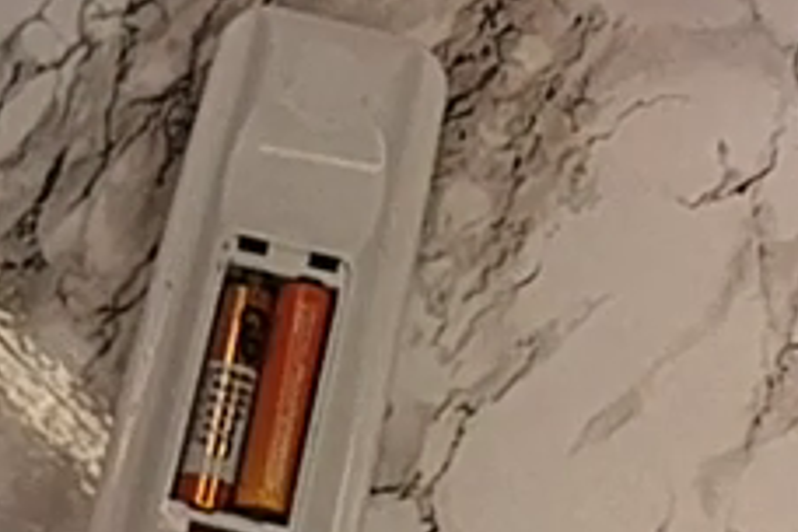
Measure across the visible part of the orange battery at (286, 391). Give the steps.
Real size ≈ 4.4 cm
Opposite edges: (259, 516), (311, 280)
Apparent size = √((311 − 259)² + (516 − 280)²) = 242 px
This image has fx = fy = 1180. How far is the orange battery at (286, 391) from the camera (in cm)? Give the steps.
Depth = focal length × real size ÷ apparent size = 1180 × 4.4 ÷ 242 = 21.5 cm
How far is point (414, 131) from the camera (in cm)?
23.8
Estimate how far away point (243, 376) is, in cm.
21.4
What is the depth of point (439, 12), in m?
0.268
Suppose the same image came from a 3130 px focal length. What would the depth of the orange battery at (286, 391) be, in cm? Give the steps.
Depth = focal length × real size ÷ apparent size = 3130 × 4.4 ÷ 242 = 56.9 cm
